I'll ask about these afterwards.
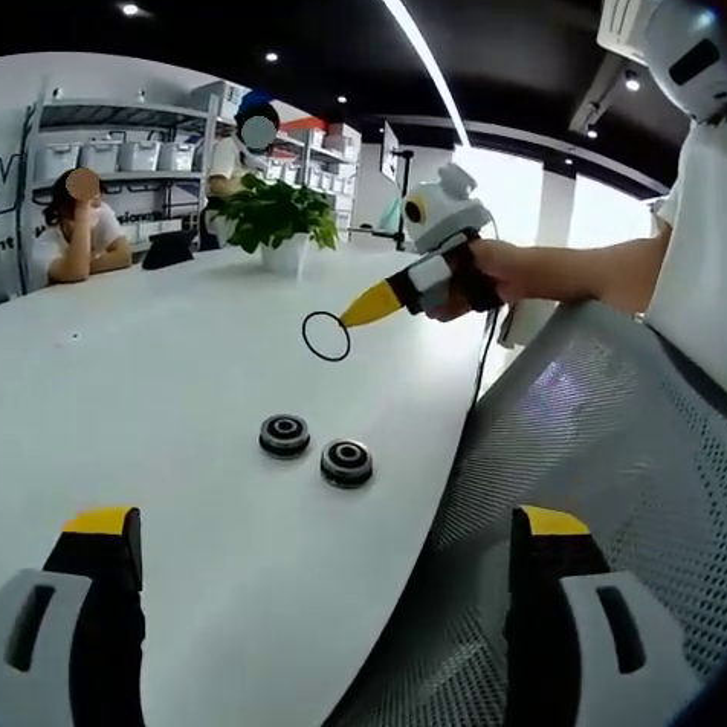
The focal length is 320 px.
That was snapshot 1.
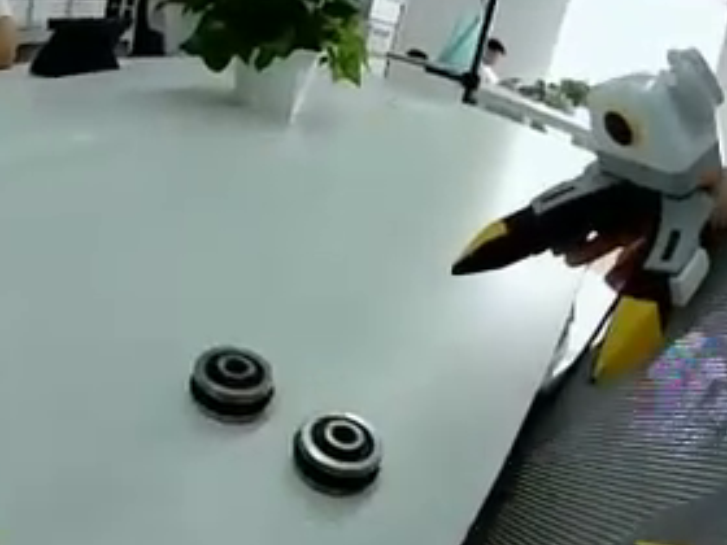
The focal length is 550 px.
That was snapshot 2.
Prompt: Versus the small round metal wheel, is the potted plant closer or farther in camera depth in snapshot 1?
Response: Farther.

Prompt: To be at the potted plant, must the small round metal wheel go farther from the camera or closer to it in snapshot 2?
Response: Farther.

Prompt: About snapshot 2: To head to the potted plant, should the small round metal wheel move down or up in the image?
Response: Up.

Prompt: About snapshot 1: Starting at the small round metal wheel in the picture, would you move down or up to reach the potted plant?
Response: Up.

